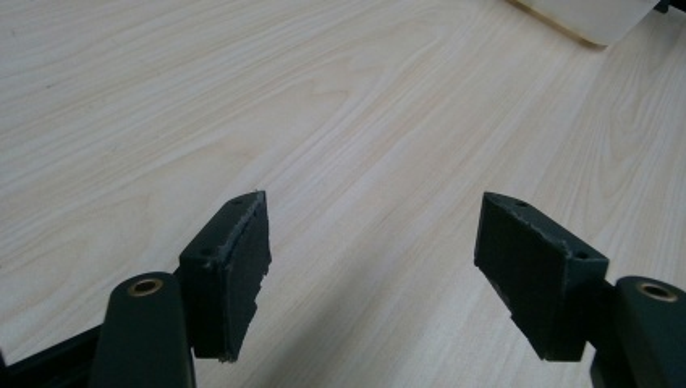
Q: Distance between the surface at (381, 307) and the surface at (576, 57) please
Report lengths in millimeters. Just the number.
A: 303
Q: What's the camera depth reading for the surface at (84, 165)? Report lengths in millimeters. Just the number.
A: 166
Q: More than 530 mm between the camera and the surface at (576, 57)?
A: No.
Q: What is the distance between the camera and the surface at (520, 110)? Report lengths in millimeters. Just the number.
A: 253
Q: Does the camera see the surface at (62, 212) at a greater distance than the surface at (669, 204)?
A: No.
Q: Need the farther of the surface at (381, 307) and the surface at (154, 102) from the camera.
A: surface at (154, 102)
Q: Judging from the image, how far is the surface at (62, 212) from the surface at (520, 110)? Report lengths in millimeters. Just the number.
A: 279
